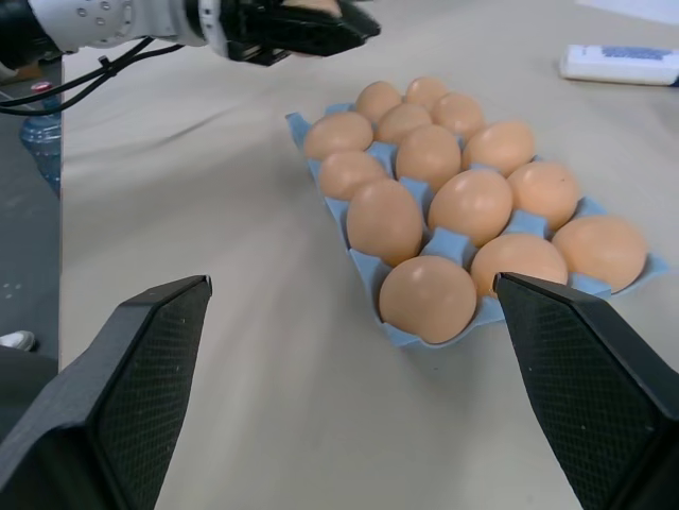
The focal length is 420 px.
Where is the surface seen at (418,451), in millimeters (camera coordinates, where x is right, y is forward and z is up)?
(35, 167, -80)

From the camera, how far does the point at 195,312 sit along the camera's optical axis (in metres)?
0.094

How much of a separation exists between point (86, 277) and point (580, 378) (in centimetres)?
26.5

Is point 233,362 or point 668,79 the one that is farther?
point 668,79

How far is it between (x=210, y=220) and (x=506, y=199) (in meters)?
0.189

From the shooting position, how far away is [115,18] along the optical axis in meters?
0.274

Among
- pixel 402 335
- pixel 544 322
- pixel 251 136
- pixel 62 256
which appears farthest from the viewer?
pixel 251 136

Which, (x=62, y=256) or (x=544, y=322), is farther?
(x=62, y=256)

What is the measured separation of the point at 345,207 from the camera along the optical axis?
0.772ft

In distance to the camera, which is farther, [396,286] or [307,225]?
[307,225]

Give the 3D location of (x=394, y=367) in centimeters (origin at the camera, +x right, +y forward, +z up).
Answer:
(2.9, 19.8, -5.4)

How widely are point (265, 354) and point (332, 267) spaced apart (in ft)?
0.228

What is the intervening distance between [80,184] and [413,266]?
0.936ft

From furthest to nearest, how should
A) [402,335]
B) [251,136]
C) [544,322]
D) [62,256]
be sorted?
[251,136] → [62,256] → [402,335] → [544,322]

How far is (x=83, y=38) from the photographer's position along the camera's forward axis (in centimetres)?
27.9

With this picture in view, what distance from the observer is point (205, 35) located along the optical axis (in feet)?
0.923

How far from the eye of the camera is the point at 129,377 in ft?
0.206

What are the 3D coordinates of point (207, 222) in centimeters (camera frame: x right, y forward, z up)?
(-8.6, 28.6, 2.1)

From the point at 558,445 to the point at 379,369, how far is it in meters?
0.124

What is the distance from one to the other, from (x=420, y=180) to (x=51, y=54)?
265 millimetres

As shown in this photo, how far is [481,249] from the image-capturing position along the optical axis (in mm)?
205

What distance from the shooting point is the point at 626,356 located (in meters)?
0.063

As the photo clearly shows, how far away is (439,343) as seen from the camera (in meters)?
0.181
